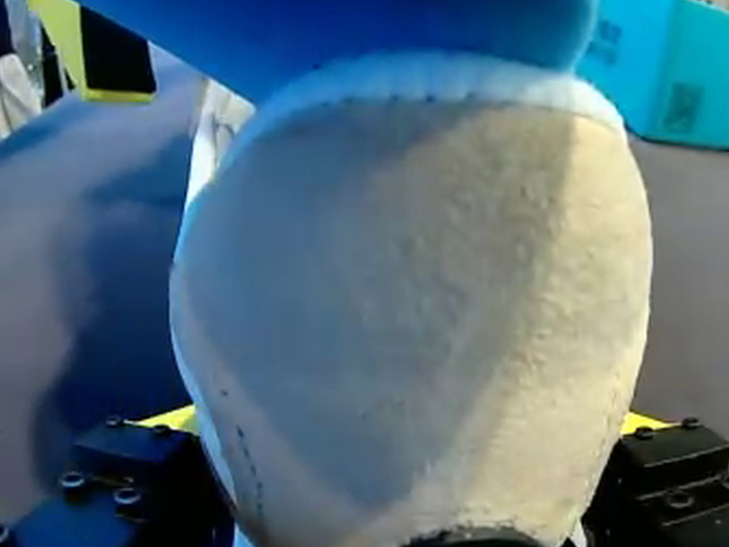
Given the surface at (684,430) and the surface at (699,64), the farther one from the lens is the surface at (699,64).
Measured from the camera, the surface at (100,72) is 0.081m away.
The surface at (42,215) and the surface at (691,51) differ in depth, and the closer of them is the surface at (42,215).
